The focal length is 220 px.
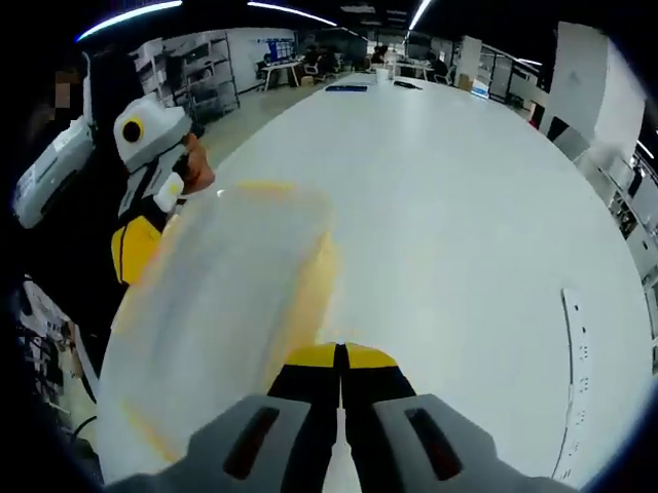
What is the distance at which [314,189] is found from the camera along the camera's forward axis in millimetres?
283

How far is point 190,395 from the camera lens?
126mm

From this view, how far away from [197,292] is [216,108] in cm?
427.5

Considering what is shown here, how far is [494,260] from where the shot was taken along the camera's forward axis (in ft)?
0.67

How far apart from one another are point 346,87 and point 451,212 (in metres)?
0.78

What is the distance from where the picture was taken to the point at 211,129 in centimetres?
255.1

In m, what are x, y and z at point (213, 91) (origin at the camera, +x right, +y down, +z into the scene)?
(-2.289, -2.846, 2.601)

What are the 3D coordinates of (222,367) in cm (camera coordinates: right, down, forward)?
(-10.2, 10.1, 14.7)

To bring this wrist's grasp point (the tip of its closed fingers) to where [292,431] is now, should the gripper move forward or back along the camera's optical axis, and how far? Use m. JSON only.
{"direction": "back", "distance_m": 0.085}

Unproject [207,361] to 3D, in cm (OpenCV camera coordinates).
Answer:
(-12.0, 10.0, 14.9)

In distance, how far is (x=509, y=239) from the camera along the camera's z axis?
8.71 inches

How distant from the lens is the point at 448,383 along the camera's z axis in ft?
0.44

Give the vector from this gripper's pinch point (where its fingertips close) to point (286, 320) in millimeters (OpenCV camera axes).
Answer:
(-58, 6, 48)

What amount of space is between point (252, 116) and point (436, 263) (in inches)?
138.49

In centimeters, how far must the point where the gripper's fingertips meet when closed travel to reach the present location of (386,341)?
4.6

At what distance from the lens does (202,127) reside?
2465 mm

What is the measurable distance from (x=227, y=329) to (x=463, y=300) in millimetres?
220

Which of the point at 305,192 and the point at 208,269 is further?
the point at 305,192

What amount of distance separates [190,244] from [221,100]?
14.268ft

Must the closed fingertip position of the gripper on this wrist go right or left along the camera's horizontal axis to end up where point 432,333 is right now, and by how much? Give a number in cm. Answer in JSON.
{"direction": "right", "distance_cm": 6.6}

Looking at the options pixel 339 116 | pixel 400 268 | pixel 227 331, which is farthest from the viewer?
pixel 339 116

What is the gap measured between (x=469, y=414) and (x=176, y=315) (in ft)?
0.96

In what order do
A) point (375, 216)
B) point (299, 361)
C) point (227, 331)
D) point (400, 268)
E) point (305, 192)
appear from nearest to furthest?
point (299, 361) → point (227, 331) → point (400, 268) → point (375, 216) → point (305, 192)

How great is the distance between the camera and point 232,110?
10.473 ft

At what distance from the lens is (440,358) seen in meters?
0.15

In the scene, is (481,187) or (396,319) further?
(481,187)

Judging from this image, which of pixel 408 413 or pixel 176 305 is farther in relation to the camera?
pixel 176 305
